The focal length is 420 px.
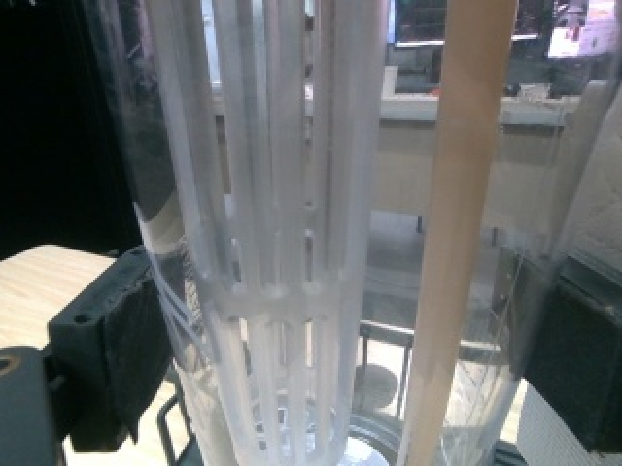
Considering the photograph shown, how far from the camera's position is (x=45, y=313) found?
1.509 feet

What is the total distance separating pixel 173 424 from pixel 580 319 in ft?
1.075

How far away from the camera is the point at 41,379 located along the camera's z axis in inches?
2.31

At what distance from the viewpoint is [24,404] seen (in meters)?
0.054

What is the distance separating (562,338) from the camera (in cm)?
7.5

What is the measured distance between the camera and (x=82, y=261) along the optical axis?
569 mm

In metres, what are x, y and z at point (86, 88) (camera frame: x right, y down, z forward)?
(-0.673, -0.434, 1.242)

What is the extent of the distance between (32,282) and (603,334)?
0.605 m

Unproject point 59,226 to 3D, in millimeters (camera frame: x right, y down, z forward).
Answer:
(-770, -21, 1268)

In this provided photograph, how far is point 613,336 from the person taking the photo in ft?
0.215

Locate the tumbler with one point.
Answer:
(327, 241)

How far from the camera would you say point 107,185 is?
1.380 meters

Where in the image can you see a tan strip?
[461,195]

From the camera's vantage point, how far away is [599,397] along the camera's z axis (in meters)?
0.069
